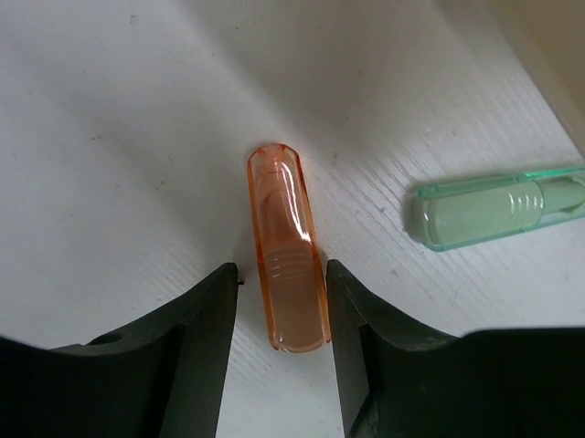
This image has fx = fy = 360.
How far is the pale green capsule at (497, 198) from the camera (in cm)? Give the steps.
Real size ~ 2.5 cm
Edges: (494, 175), (504, 237)
Size in the image = sqrt((504 - 494)**2 + (237 - 175)**2) = 63 px
Depth = focal length * real size / size in the image = 360 * 2.5 / 63 = 14.3 cm
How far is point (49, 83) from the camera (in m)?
0.130
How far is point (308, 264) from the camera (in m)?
0.145
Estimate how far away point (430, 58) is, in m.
0.138
